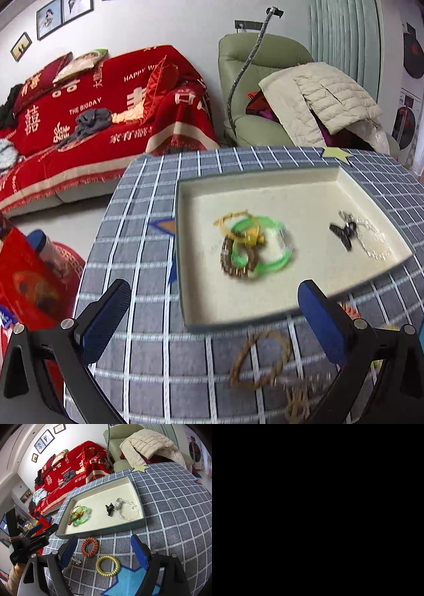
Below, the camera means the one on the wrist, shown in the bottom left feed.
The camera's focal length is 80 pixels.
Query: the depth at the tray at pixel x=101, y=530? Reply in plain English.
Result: Depth: 18.5 cm.
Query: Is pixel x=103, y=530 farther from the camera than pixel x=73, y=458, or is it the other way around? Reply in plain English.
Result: Pixel x=73, y=458 is further away.
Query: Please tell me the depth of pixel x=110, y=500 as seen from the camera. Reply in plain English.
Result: I'd estimate 28.0 cm.
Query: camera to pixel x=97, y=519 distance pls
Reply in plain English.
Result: Around 25.2 cm.
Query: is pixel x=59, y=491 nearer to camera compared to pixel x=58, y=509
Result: Yes.
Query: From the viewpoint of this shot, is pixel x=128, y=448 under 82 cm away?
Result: Yes.
